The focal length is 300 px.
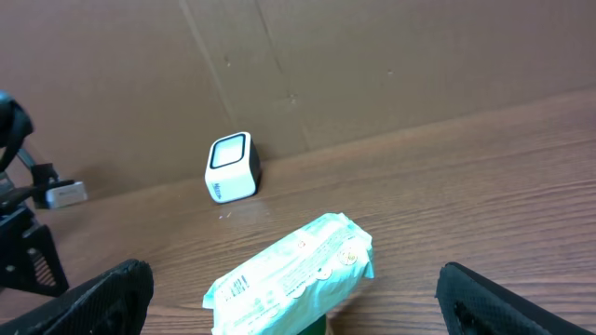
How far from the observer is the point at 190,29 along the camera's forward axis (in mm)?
578

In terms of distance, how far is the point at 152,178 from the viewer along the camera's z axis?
0.789m

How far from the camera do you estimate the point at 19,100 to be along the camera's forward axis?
0.750 metres

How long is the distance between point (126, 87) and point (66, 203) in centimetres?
40.2

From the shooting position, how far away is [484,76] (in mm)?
519

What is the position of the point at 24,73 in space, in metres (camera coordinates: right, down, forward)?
(-0.640, -0.219, 0.708)

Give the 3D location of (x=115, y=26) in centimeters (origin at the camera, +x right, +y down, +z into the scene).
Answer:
(-36.5, -28.3, 60.6)

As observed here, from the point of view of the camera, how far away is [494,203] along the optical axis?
0.342m

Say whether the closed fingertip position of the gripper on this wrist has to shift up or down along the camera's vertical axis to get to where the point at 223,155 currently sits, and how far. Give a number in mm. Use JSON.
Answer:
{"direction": "up", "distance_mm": 55}

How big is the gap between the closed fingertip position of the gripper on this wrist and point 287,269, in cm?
12.1

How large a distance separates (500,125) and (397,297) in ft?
1.195

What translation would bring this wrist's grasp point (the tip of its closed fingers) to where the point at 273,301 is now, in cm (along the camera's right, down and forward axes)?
(-1.4, 5.1, 9.7)

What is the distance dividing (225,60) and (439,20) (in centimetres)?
38.8

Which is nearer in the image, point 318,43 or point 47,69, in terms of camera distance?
point 318,43

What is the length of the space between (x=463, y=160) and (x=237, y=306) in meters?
0.380

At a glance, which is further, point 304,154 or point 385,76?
point 304,154

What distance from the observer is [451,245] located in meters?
0.311

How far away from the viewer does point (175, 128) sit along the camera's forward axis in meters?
0.699

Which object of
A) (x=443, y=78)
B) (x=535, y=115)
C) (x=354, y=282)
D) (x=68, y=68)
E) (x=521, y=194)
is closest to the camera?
(x=354, y=282)

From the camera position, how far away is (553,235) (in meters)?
0.281

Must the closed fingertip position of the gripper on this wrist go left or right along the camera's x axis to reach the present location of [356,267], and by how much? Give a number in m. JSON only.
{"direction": "right", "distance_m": 0.043}

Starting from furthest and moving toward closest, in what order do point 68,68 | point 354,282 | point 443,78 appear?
1. point 68,68
2. point 443,78
3. point 354,282

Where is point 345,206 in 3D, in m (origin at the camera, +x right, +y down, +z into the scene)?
(0.072, 0.057, 0.433)

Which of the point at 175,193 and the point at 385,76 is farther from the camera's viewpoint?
the point at 175,193

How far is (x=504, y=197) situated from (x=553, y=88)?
30.7 centimetres

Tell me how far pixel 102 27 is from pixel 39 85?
258 mm

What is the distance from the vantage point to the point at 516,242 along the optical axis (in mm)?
288
